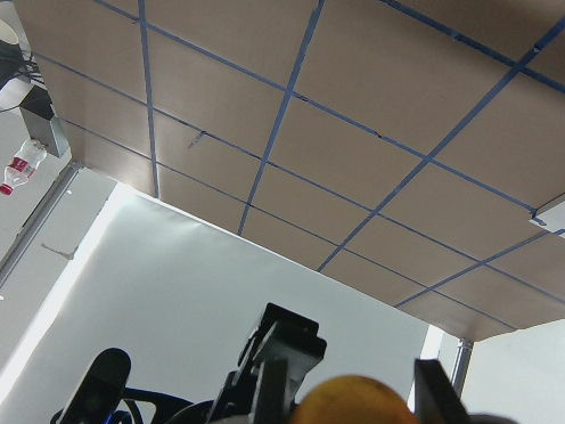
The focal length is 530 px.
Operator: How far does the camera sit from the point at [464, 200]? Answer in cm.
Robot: 87.3
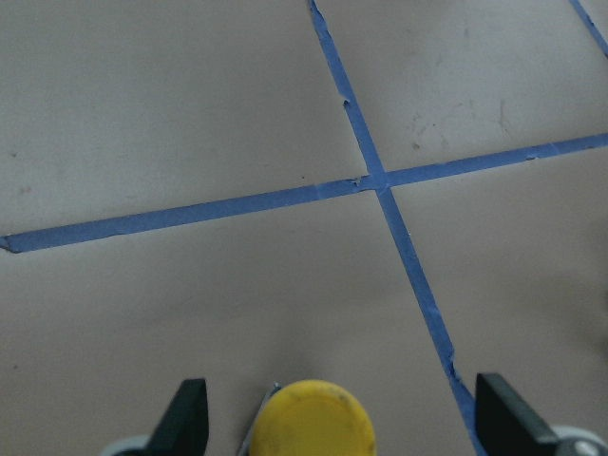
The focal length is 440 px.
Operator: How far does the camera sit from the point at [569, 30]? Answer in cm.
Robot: 35.7
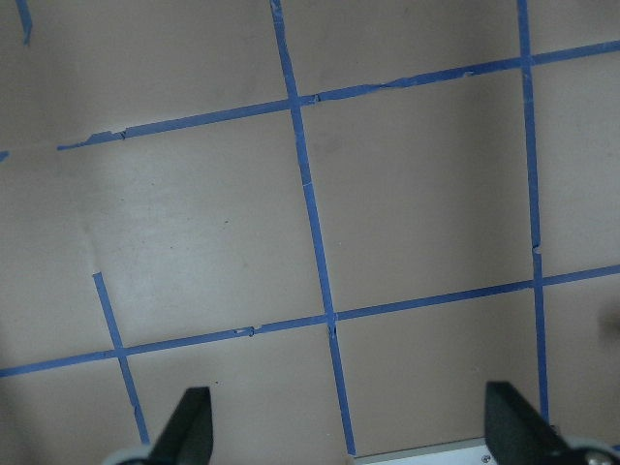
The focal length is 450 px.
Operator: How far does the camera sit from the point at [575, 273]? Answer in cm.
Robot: 51.1
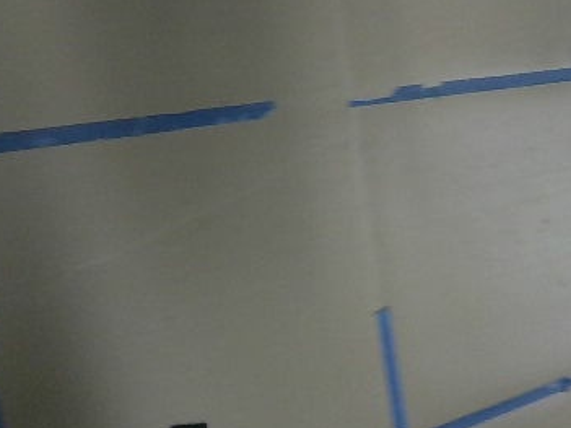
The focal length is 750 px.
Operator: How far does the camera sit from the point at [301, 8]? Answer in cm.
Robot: 47.4
